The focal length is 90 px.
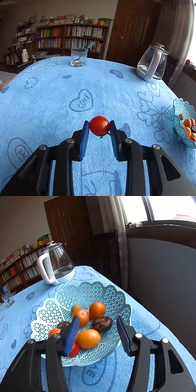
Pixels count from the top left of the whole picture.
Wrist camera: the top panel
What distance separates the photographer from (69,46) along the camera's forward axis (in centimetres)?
159.2

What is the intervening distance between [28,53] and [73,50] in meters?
1.967

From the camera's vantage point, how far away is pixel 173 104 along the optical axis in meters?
0.206

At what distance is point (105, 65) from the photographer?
44.9cm

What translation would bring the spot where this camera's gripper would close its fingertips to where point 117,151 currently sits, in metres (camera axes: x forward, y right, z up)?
(-0.061, 0.015, -0.009)

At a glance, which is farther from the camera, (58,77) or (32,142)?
(58,77)

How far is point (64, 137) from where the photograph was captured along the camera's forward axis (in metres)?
0.151

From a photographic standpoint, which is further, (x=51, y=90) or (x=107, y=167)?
(x=51, y=90)

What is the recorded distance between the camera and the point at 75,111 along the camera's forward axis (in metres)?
0.205

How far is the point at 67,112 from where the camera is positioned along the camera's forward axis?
19.7 cm

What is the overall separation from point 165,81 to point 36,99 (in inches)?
50.03

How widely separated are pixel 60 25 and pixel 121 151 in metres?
2.016

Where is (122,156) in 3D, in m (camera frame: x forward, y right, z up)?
(0.064, 0.020, -0.049)

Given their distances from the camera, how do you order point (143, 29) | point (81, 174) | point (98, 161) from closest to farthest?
1. point (81, 174)
2. point (98, 161)
3. point (143, 29)

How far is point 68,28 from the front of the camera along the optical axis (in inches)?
53.51

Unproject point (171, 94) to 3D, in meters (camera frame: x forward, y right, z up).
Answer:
(0.364, 0.374, 0.020)

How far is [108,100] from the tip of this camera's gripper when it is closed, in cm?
12.9

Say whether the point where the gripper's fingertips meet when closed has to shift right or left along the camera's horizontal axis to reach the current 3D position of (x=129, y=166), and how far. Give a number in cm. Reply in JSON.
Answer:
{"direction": "right", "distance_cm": 2.0}

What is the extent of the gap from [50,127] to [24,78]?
0.231 meters

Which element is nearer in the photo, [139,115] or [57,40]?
[139,115]

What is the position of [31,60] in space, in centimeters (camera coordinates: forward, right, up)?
(143.4, -138.2, 78.6)

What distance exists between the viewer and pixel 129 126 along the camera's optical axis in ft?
0.645

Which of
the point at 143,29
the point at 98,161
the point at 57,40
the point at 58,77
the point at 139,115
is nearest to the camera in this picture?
the point at 98,161

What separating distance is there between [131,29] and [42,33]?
6.270 ft

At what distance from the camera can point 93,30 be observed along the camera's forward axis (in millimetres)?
1341

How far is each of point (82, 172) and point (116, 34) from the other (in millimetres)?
1933

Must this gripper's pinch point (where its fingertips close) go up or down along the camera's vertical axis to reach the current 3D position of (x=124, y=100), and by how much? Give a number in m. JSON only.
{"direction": "up", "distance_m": 0.030}
